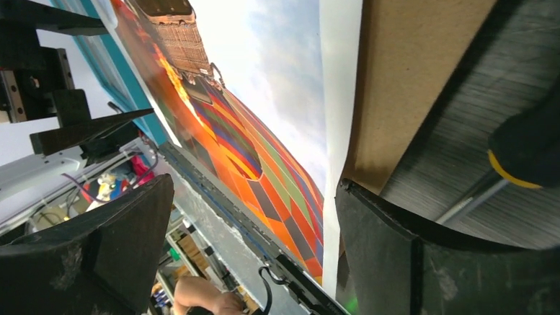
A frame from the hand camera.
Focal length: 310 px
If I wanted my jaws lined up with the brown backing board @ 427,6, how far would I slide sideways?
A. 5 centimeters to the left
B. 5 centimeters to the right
B
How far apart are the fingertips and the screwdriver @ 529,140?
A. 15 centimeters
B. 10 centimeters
B
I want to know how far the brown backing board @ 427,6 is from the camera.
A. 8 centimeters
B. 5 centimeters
A
